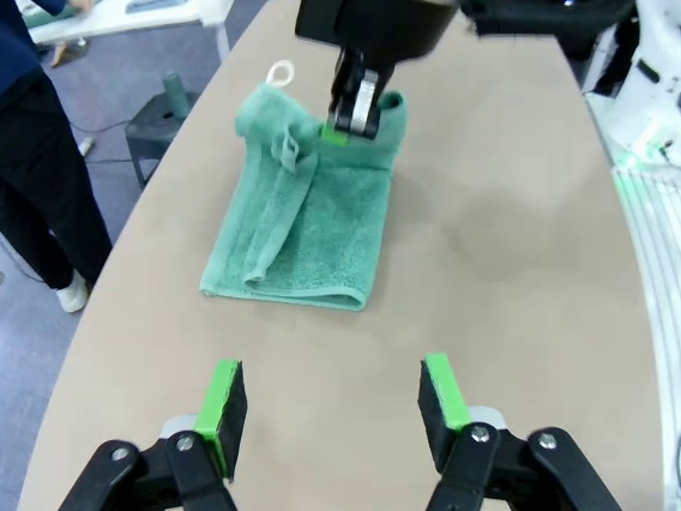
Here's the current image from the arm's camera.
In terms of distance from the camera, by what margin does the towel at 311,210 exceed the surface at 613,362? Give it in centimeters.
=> approximately 9.9 cm
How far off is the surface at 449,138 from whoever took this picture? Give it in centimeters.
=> approximately 53.6 cm
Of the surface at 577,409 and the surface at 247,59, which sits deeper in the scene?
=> the surface at 247,59
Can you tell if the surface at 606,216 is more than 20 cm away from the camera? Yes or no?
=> yes
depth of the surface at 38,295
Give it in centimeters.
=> approximately 143.7 cm
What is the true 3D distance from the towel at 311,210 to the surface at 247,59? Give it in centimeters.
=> approximately 37.1 cm
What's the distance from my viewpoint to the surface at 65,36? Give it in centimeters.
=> approximately 84.5 cm
